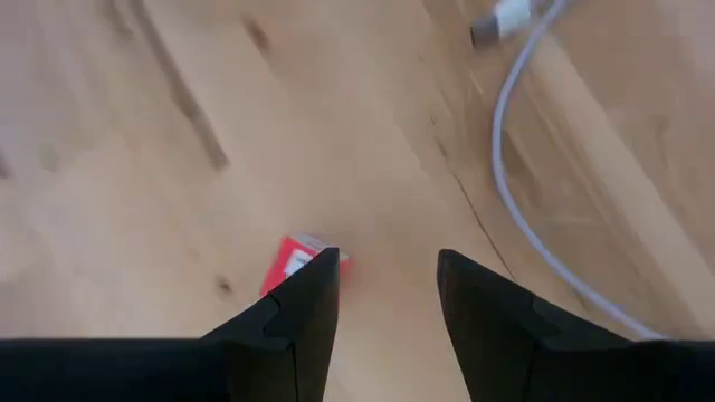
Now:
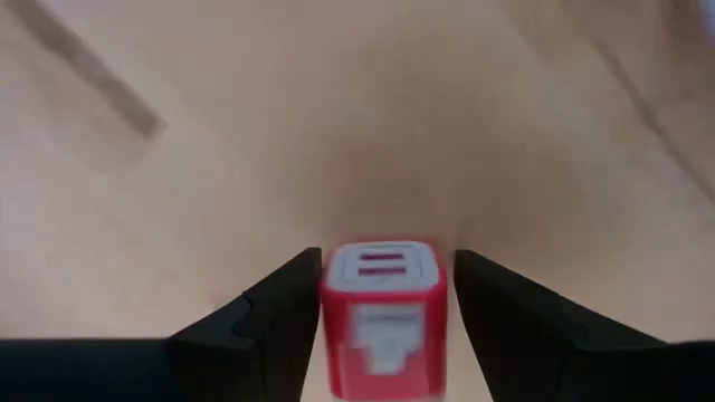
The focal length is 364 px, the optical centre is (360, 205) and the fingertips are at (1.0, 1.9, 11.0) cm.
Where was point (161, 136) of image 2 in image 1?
[224, 169]
